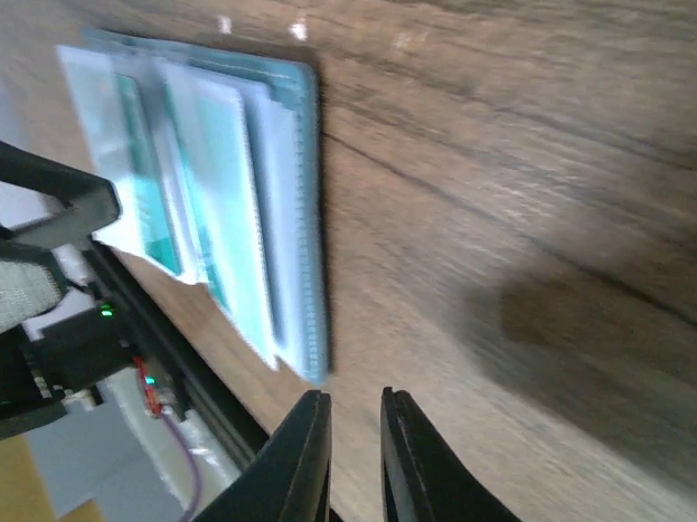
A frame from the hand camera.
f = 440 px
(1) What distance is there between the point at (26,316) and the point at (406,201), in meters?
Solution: 0.113 meters
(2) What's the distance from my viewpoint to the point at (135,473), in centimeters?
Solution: 314.4 centimeters
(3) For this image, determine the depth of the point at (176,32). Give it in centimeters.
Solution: 14.2 centimeters
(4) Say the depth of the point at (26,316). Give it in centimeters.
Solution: 12.4 centimeters
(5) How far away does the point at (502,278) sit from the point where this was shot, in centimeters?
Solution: 8.6 centimeters
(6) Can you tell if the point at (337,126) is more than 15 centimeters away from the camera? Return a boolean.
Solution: False
